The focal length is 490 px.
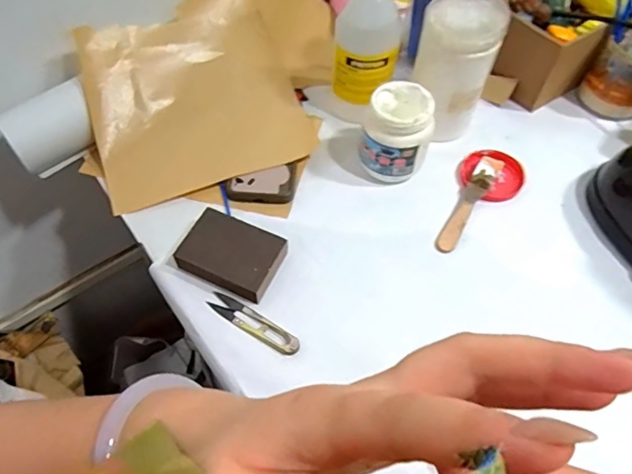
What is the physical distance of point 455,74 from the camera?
1.806ft

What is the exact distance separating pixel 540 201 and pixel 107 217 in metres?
0.656

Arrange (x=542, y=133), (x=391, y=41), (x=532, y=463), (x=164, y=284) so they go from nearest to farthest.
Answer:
(x=532, y=463) → (x=164, y=284) → (x=391, y=41) → (x=542, y=133)

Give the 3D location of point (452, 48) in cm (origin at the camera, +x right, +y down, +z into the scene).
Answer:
(14.3, -19.9, 52.6)

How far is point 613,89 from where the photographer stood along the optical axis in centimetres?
62.7

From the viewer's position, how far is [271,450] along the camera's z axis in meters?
0.172

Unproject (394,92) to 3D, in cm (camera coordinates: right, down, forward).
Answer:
(8.6, -15.9, 54.5)

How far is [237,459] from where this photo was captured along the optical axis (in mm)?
174

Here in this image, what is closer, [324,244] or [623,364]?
[623,364]

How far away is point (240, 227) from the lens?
1.674ft

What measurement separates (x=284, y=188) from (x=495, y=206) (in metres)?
0.239

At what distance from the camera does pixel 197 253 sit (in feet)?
1.617

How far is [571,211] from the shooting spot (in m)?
0.567

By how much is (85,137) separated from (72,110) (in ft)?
0.110

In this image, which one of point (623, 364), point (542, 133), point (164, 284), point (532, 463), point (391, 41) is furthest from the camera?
point (542, 133)

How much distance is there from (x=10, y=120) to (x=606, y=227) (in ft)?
2.191

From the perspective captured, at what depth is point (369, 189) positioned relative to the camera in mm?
572

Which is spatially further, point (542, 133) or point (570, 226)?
point (542, 133)

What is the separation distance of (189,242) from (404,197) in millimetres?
245

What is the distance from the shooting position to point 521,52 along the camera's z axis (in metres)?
0.624

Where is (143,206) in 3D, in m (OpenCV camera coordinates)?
(-0.202, -0.036, 0.566)

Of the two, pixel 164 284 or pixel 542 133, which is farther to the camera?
pixel 542 133

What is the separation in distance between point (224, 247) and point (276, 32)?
0.331 m
